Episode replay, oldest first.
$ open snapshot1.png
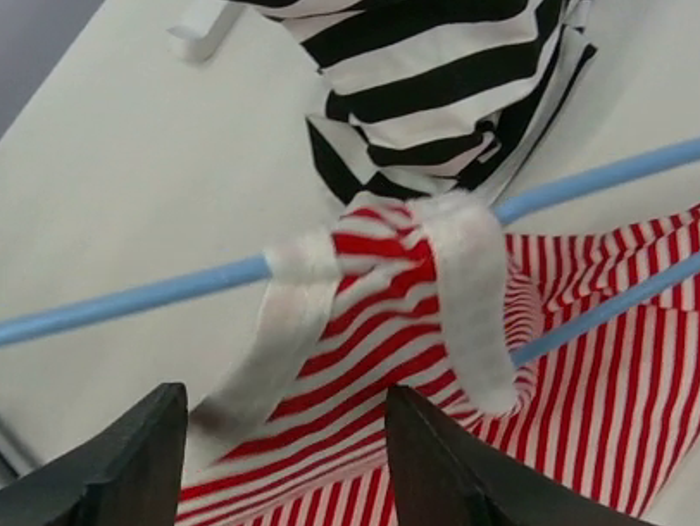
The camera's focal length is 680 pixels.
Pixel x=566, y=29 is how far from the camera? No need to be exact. From where the picture was taken, pixel x=566, y=29 is about 17 inches away.
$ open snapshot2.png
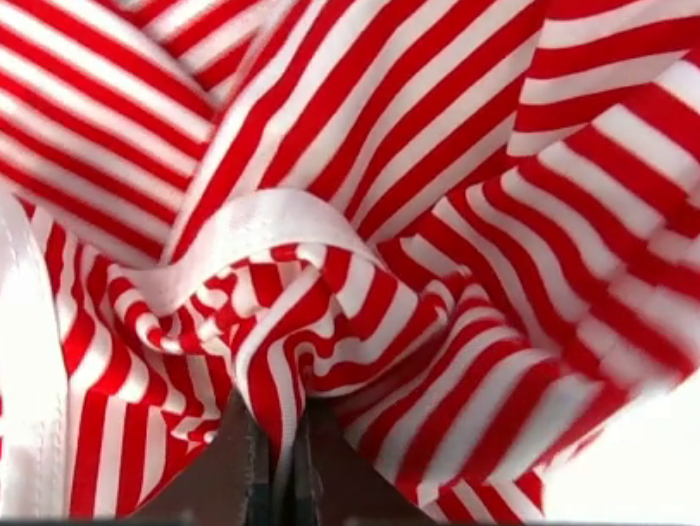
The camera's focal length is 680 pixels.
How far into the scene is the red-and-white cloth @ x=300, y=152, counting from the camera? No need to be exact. The scene depth at the red-and-white cloth @ x=300, y=152 is 5 inches.
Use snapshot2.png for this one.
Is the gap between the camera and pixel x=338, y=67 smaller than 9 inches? yes
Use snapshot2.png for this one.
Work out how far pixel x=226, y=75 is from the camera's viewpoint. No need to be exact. Pixel x=226, y=75 is at a depth of 6 inches.
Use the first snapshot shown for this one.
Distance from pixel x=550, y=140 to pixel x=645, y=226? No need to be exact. Pixel x=550, y=140 lies at a distance from pixel x=645, y=226 of about 3 inches.
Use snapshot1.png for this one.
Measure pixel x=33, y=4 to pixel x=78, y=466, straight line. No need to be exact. Between pixel x=33, y=4 and pixel x=78, y=466, the distance is 24 inches.
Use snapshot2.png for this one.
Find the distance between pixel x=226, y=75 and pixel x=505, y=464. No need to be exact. In the real scene, pixel x=226, y=75 and pixel x=505, y=464 are separated by 4 inches, point to point.
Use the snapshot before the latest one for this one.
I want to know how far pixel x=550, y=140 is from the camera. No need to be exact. The distance from the camera to pixel x=550, y=140 comes out to 17 inches.
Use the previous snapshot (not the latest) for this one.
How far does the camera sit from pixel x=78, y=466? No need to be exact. Relative to the camera, pixel x=78, y=466 sits at a depth of 4 inches.
